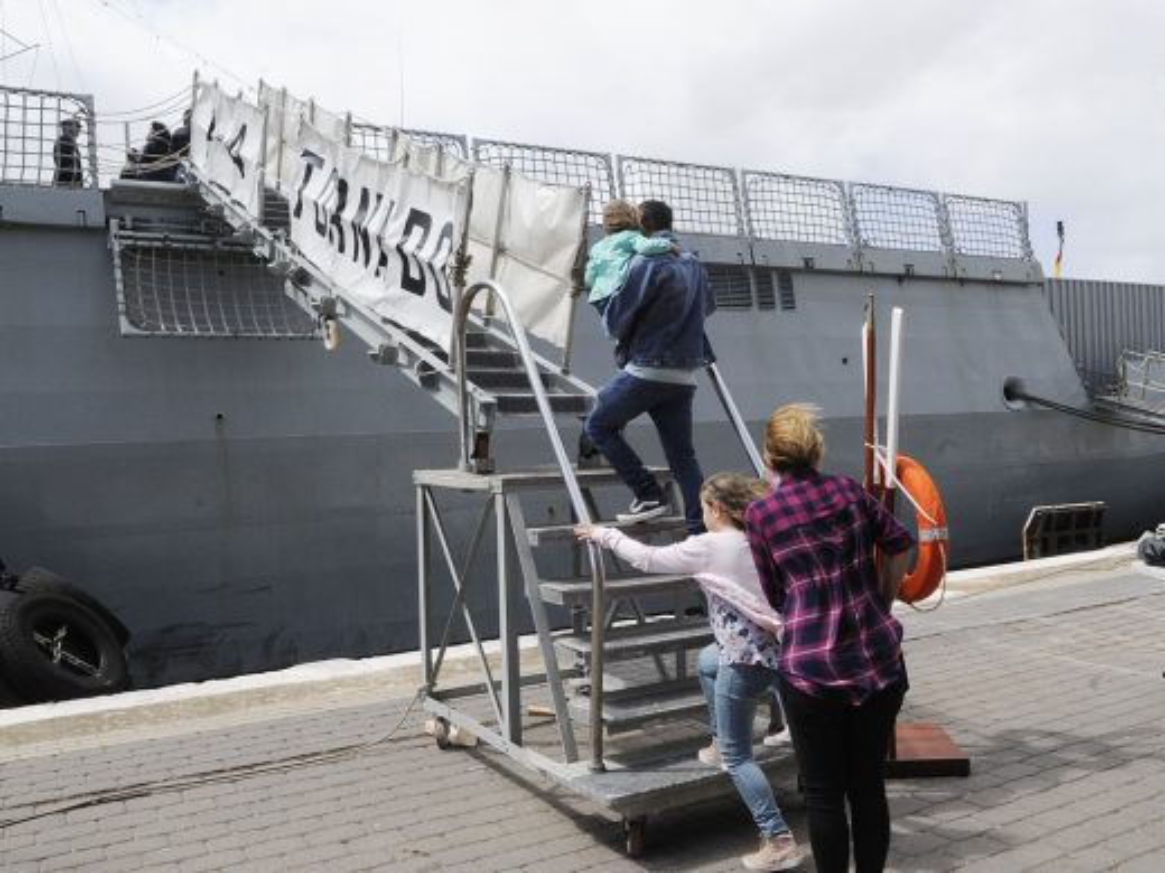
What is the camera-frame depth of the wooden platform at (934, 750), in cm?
444.5
